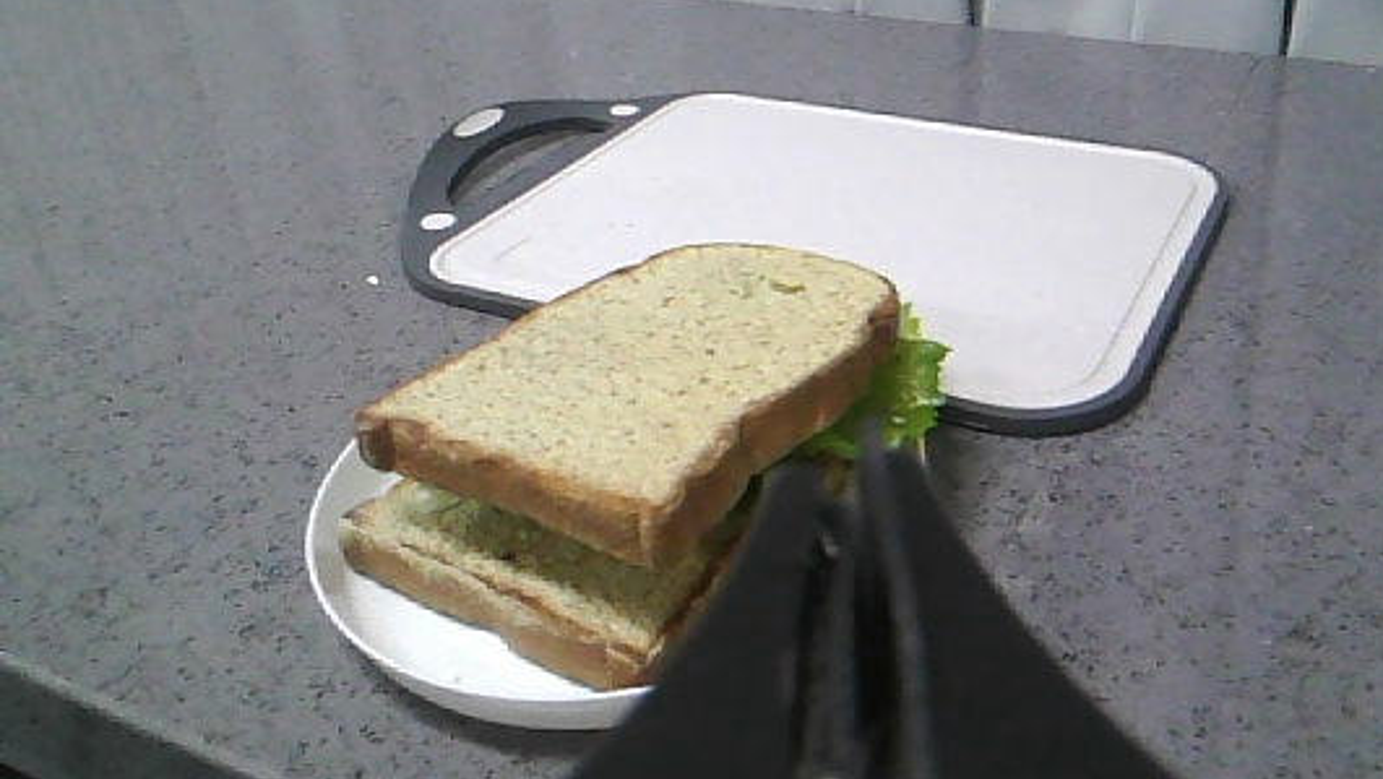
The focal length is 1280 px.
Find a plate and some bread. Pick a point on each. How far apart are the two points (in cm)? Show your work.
Plate: at (459, 668), depth ≈ 34.7 cm
Bread: at (621, 410), depth ≈ 34.6 cm
Gap across the image ≈ 8.2 cm
Depth gap = 34.7 - 34.6 = 0.1 cm
Distance = sqrt(gap across the image^2 + depth gap^2) = sqrt(8.2^2 + 0.1^2) = 8.2 cm
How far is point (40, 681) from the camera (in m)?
0.357
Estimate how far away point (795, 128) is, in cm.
68.1
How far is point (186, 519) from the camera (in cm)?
41.6
